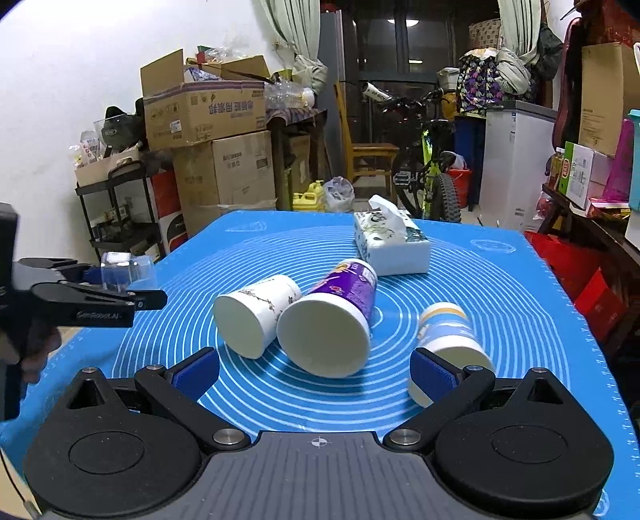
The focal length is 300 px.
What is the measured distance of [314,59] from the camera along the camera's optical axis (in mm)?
1546

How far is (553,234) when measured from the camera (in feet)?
3.145

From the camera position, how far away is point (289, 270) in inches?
16.77

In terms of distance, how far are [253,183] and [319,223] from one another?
0.722m

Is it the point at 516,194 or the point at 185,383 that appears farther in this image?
the point at 516,194

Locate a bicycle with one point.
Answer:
(432, 168)

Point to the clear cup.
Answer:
(124, 270)

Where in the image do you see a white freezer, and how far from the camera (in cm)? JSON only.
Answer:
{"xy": [516, 160], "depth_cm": 109.7}

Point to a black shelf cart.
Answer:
(120,208)

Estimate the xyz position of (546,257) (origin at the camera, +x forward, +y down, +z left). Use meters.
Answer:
(0.818, -0.083, -0.781)

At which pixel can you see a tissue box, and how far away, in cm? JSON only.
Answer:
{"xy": [390, 244], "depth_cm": 37.5}

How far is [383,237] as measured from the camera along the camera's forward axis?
385mm

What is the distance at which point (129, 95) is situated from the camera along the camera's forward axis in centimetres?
101.5

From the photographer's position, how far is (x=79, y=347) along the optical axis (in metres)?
0.285

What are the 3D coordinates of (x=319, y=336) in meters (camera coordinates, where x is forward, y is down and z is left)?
(0.238, 0.044, 0.001)

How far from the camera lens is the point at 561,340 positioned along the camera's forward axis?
26.0 centimetres

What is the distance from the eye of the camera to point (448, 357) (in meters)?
0.192

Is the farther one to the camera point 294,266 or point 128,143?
point 128,143

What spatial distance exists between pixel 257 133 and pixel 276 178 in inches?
11.06

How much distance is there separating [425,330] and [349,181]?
1814 millimetres

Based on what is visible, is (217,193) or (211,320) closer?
(211,320)

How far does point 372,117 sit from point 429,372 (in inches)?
124.59
